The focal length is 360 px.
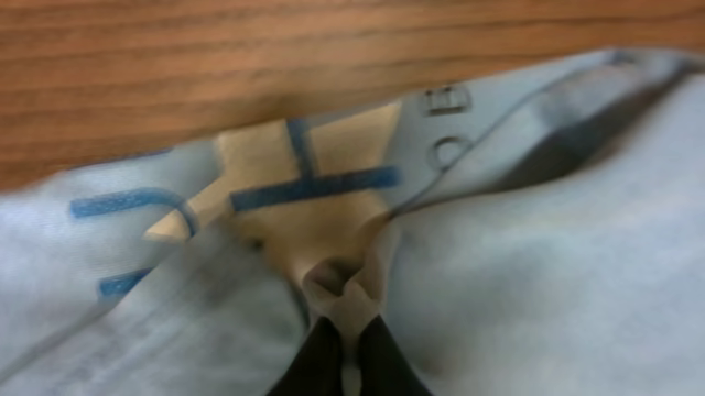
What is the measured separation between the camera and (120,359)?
0.10 metres

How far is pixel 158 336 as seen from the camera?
0.11 metres

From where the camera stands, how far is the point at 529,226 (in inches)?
4.73

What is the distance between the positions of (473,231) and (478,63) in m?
0.06

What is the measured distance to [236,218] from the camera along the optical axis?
0.12 metres

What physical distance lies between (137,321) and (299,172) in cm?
6.6

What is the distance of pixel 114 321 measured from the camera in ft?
0.35

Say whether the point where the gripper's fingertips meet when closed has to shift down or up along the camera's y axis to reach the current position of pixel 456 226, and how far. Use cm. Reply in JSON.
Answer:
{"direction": "up", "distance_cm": 2.5}

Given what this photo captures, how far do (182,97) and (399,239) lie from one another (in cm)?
8.3

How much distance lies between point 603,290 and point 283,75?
13.7cm

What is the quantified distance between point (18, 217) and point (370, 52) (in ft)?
0.38

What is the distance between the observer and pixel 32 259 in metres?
0.10

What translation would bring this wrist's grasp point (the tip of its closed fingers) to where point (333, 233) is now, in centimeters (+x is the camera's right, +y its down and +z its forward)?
(-0.5, -2.2, 2.5)

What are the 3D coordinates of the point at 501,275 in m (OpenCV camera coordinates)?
(0.053, 0.027, 0.123)

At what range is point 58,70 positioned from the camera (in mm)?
107

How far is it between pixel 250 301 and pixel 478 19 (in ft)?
0.39

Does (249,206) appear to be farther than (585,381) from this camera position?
No

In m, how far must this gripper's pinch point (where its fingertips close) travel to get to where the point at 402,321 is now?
0.03

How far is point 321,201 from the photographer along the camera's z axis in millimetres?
118

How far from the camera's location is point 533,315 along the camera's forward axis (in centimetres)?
12.8

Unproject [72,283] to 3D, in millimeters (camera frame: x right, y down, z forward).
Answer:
(-83, 26, 106)

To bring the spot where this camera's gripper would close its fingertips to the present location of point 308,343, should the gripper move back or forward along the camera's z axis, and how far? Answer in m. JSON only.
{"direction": "back", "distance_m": 0.024}

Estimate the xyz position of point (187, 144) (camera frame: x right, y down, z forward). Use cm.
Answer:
(-5.2, -1.7, 11.4)

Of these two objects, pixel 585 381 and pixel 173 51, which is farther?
pixel 585 381

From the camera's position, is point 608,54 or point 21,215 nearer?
point 21,215
